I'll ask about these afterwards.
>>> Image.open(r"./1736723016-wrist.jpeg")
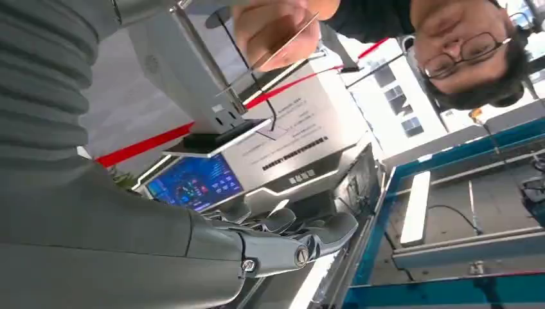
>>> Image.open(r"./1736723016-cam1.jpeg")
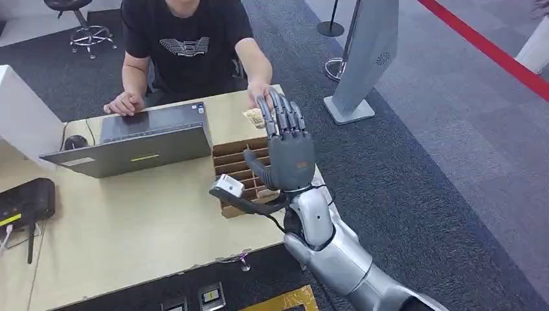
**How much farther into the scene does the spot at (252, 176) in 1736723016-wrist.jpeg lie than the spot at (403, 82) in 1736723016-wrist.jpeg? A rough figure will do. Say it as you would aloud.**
five feet

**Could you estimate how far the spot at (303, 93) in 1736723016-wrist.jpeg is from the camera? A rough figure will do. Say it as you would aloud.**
nineteen feet

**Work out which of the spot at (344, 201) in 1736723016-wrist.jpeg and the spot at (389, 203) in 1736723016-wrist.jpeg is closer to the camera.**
the spot at (344, 201) in 1736723016-wrist.jpeg

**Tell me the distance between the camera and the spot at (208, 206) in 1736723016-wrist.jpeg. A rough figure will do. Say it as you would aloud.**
twenty-seven feet

